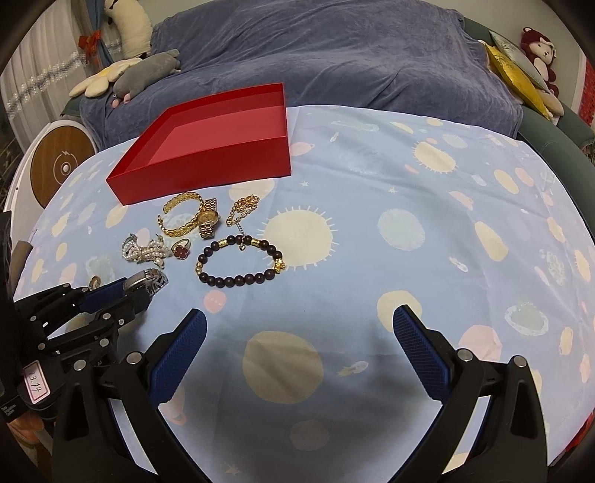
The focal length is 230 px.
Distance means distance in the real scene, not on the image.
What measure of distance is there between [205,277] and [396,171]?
0.229 meters

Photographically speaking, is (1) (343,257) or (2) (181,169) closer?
(1) (343,257)

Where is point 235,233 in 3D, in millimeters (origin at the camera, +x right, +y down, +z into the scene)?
(-57, -8, 205)

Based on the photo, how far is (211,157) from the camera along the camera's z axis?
0.709ft

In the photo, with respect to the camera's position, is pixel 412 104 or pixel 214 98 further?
pixel 412 104

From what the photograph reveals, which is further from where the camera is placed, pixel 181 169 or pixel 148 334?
pixel 181 169

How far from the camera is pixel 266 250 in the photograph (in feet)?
0.625

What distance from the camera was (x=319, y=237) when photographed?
194mm

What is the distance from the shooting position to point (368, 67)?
64.0cm

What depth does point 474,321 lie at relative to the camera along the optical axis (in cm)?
13.3

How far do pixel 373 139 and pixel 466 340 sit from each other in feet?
0.864

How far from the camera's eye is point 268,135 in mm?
310

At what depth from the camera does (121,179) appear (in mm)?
214

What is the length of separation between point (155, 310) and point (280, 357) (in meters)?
0.113

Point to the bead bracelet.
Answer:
(240, 262)

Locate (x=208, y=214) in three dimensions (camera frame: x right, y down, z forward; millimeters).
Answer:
(-84, -25, 205)

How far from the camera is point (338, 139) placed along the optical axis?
0.283 m

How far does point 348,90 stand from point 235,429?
2.947ft
